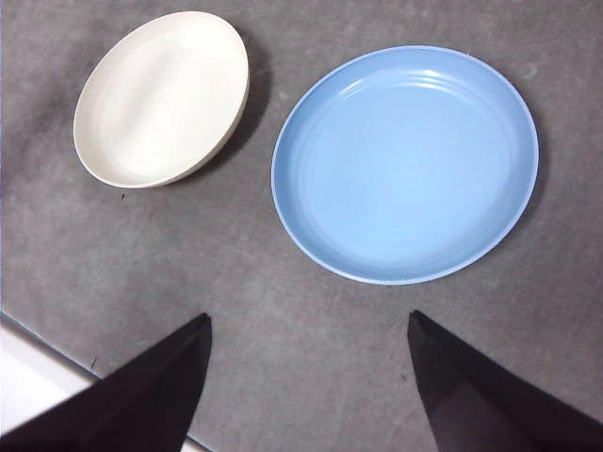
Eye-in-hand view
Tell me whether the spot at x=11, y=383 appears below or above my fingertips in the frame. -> below
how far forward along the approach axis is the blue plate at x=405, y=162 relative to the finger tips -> 0.236 m
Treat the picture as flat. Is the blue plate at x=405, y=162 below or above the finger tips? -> above
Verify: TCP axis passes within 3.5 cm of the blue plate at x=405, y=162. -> no
